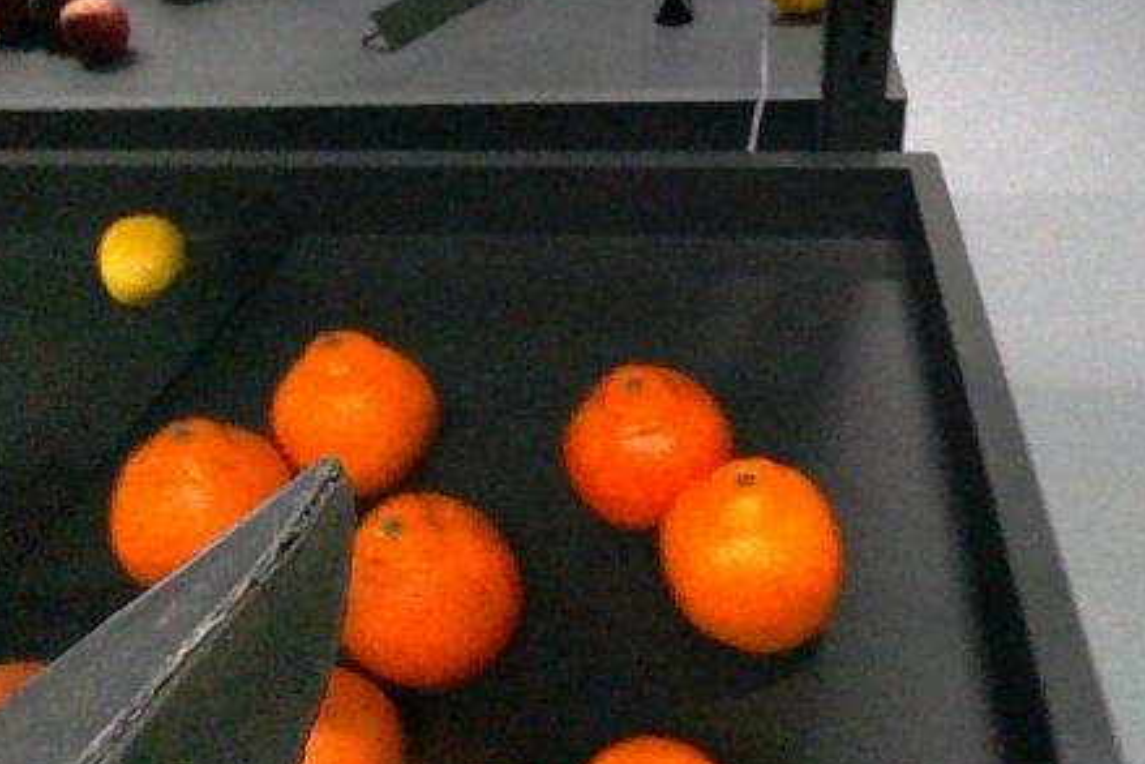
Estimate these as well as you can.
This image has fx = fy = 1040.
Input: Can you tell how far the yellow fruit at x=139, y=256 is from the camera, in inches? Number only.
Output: 32.4
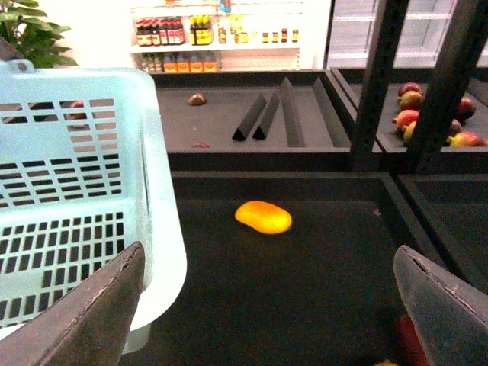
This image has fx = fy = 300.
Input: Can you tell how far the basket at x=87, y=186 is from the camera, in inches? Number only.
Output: 16.3
